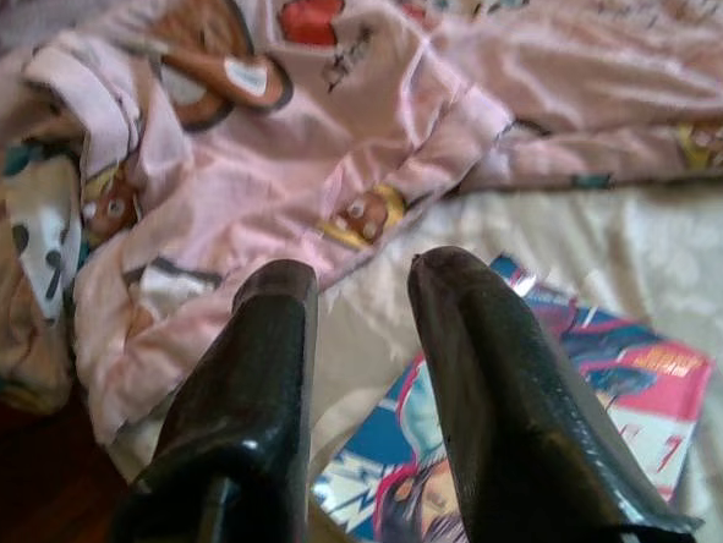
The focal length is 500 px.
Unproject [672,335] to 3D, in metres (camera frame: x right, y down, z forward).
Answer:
(0.206, 0.043, 0.325)

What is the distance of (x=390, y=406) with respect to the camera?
28.4cm

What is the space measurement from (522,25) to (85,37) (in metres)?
0.533

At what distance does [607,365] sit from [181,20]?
450 mm

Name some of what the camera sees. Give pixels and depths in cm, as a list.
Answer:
- comic book (608,376): 29.8 cm

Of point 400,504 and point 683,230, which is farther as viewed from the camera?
point 683,230

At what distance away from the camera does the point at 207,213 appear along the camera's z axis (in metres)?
0.368

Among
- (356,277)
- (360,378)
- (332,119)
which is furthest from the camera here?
(332,119)

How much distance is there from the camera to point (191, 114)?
416mm

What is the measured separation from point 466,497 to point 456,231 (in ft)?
1.068

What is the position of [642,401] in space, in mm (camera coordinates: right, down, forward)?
(165, 76, 286)

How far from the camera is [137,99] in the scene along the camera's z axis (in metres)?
0.381

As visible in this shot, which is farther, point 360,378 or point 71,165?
point 71,165

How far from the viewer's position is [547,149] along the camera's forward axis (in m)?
0.433

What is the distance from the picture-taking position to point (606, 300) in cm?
34.6

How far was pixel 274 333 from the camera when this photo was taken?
70 mm

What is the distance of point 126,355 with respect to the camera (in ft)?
1.048

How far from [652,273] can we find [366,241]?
0.215m
